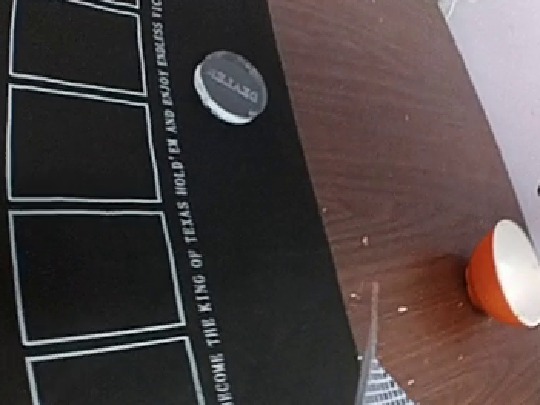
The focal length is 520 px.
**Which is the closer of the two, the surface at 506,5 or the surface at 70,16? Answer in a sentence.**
That would be the surface at 70,16.

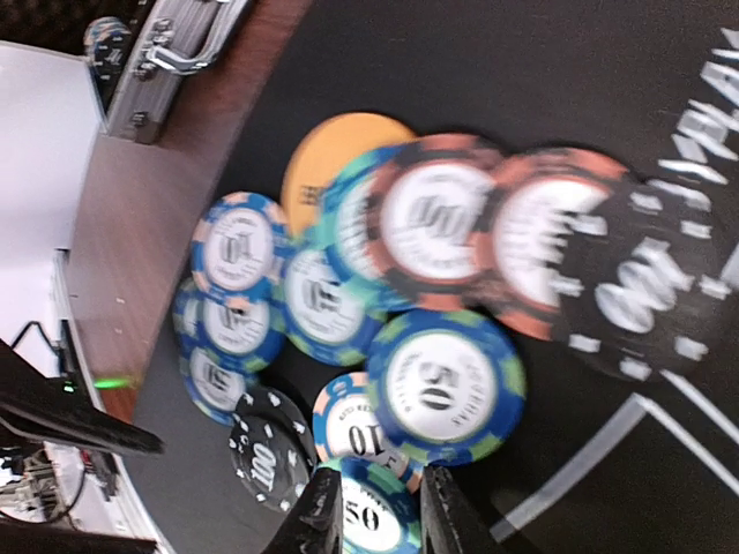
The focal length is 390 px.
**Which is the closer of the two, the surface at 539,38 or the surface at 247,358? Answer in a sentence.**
That would be the surface at 539,38.

